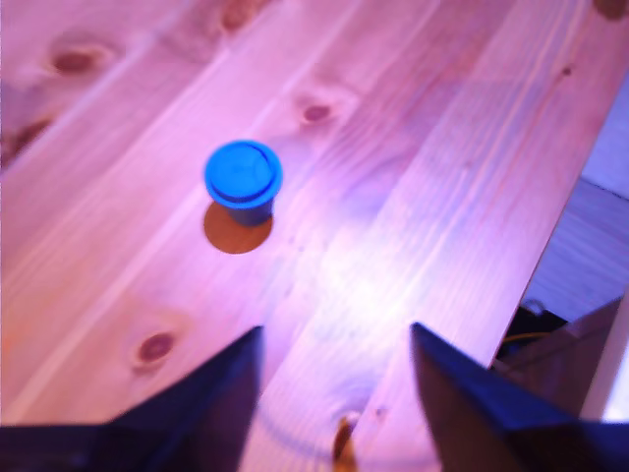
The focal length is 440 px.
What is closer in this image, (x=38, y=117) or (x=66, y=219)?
(x=66, y=219)

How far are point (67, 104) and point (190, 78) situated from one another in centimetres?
7.2

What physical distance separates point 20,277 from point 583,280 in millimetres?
1153

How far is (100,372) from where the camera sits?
0.684 ft

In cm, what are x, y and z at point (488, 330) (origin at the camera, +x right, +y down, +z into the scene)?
(8.7, 4.6, 22.5)

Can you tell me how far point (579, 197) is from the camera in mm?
1147

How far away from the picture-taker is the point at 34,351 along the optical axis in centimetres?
21.0

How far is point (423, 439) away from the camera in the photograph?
0.673ft

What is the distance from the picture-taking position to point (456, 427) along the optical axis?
0.092 meters

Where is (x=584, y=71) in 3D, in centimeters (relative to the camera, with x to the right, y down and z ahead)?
(17.3, -11.0, 28.9)

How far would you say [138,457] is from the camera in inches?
2.44

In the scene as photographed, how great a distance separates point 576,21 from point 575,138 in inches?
3.85

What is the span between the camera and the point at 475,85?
28.1cm

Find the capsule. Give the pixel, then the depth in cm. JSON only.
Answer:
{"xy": [244, 182], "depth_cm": 20.1}

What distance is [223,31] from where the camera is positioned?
0.942 feet

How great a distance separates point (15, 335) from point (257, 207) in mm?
131

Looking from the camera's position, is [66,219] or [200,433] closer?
[200,433]

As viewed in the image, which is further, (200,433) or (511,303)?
(511,303)
